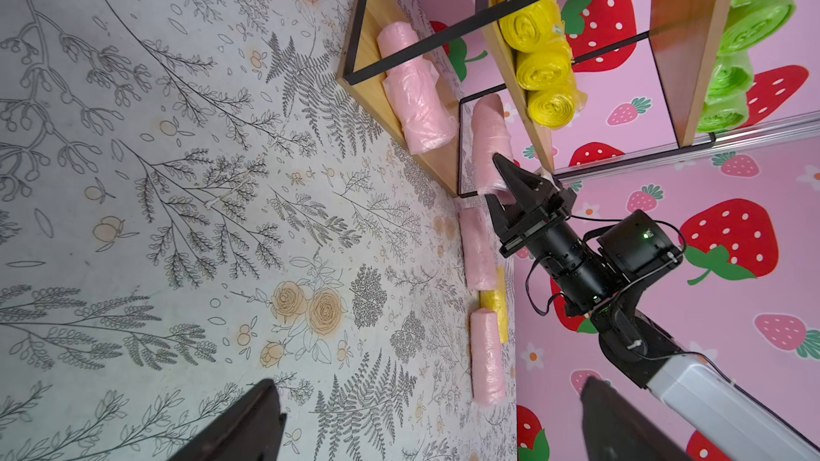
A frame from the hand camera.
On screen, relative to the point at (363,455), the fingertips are higher.
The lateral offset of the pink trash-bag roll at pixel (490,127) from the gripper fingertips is 7.1 cm to the right.
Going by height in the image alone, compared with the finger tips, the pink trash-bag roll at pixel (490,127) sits higher.
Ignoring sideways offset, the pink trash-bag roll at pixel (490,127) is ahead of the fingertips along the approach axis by 35.6 cm.
